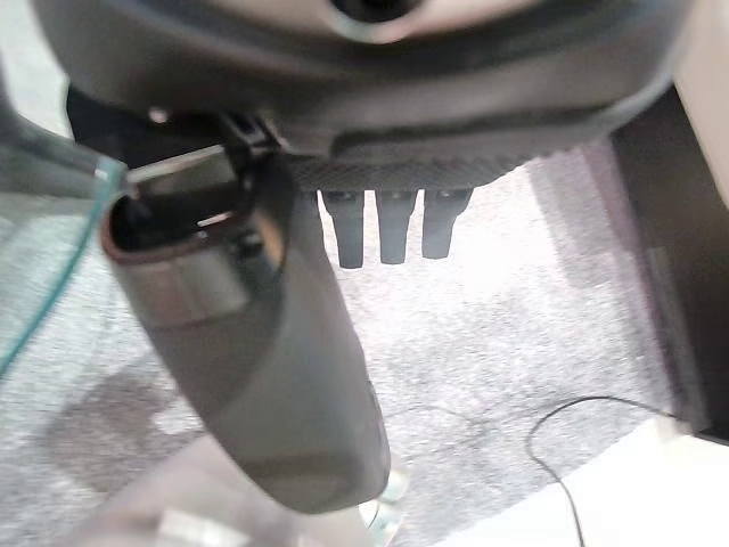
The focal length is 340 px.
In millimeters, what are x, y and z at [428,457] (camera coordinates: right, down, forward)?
(104, 282, 560)

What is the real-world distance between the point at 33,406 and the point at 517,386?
0.776m

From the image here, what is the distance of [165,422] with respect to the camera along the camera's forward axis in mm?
530

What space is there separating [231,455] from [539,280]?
64.5cm

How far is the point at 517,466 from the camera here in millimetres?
581

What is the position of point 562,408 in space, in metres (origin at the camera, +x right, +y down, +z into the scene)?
(0.345, 0.216, 0.602)

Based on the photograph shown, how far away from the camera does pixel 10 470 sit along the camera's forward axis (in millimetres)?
505

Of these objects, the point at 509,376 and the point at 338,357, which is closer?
the point at 338,357

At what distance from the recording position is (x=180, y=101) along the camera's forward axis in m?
0.050

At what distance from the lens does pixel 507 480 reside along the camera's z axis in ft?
1.886

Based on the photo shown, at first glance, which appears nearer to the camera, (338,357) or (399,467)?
(338,357)

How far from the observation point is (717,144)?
0.388 metres

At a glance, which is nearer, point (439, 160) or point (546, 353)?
point (439, 160)

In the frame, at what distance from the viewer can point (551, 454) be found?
59.1 centimetres

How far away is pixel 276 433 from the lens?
7.2cm

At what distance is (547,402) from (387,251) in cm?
59.8

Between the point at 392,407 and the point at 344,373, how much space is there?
52.2 cm

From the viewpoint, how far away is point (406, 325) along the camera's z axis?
1.892 ft

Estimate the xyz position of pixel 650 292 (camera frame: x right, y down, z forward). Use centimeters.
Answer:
(54.1, 1.3, 64.8)

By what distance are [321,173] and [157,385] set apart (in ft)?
1.947

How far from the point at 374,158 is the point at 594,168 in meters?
0.771
